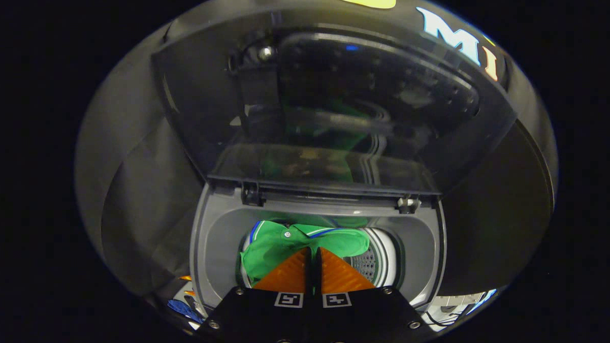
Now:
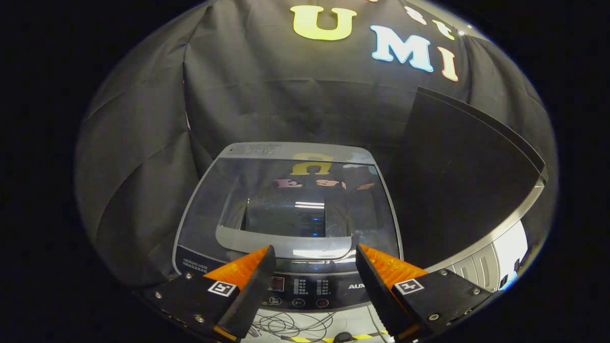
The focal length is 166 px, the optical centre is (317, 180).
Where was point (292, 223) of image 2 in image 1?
hidden
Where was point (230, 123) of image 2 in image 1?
hidden
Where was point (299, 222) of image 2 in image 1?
hidden
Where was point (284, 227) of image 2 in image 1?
hidden
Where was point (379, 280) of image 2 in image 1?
on the gripper
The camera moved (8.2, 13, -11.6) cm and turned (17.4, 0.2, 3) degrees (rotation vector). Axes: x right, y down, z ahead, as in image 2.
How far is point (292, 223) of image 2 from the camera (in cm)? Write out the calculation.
Same point in image 1: hidden, so can't triangulate
Depth by eye ~ 24.7 cm
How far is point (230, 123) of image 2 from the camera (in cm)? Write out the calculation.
Same point in image 1: hidden, so can't triangulate
Depth by eye ~ 61.0 cm
